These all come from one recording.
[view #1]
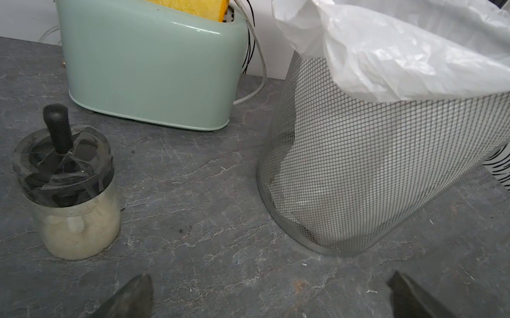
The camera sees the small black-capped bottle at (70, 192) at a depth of 19.5 cm.
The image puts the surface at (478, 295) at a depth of 37.0 cm.
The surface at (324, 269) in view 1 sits 32.7 cm from the camera.
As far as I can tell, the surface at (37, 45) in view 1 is 43.7 cm from the camera.
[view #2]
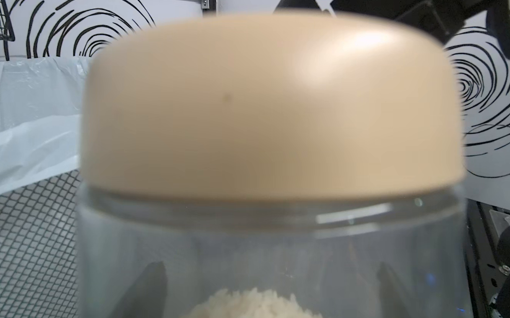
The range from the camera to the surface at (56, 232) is 14.3 cm.
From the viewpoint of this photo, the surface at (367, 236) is 6.3 cm away.
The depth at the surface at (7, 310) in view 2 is 14.7 cm.
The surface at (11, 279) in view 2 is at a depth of 14.1 cm.
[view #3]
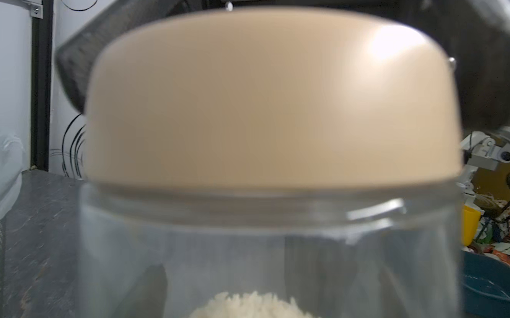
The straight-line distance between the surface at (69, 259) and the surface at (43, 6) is 56.9 cm.
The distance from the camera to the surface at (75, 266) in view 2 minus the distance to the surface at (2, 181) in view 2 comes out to 5.5 cm.
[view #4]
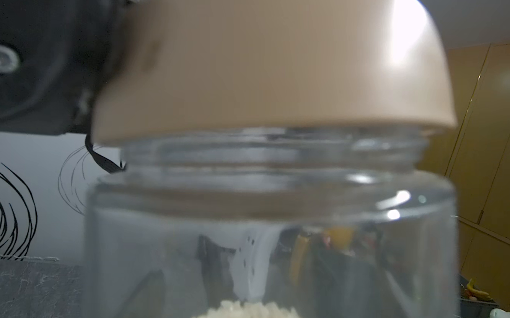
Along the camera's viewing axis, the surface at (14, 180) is 60.3 cm out.
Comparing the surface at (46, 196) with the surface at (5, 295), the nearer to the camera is the surface at (5, 295).
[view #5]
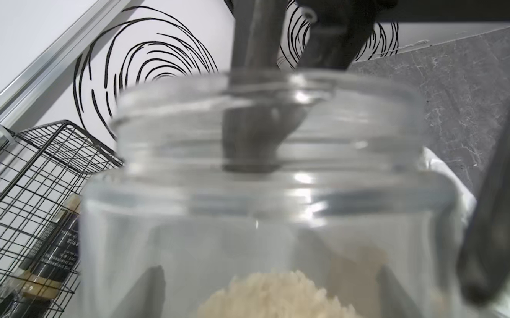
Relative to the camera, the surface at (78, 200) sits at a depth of 25.7 cm.
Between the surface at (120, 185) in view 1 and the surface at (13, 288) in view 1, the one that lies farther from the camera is the surface at (120, 185) in view 1.
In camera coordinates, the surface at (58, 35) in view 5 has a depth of 37.6 cm.
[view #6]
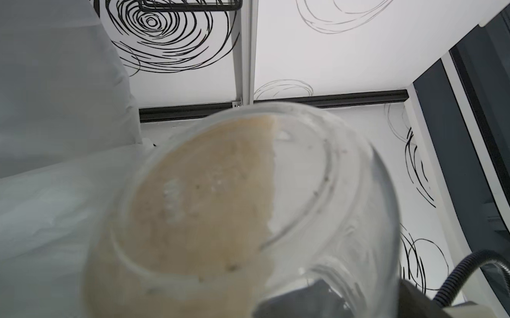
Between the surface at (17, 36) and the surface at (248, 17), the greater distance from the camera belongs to the surface at (248, 17).
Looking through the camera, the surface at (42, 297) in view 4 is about 52.8 cm away.
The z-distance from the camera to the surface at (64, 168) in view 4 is 62.1 cm.
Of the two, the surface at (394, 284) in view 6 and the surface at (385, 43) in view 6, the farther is the surface at (385, 43) in view 6.
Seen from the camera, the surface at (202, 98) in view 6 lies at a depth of 71.8 cm.
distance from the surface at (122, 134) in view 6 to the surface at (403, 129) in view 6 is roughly 81.9 cm
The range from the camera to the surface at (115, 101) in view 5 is 44.5 cm.
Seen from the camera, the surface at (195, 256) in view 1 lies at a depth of 29.4 cm.
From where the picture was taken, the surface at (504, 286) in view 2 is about 31.9 cm away.
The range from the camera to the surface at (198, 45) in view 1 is 30.5 cm.
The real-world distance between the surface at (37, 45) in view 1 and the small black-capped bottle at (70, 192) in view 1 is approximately 38.9 cm.
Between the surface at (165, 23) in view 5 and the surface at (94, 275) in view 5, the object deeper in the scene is the surface at (165, 23) in view 5.
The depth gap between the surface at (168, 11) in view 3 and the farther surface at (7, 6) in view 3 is 48.7 cm.
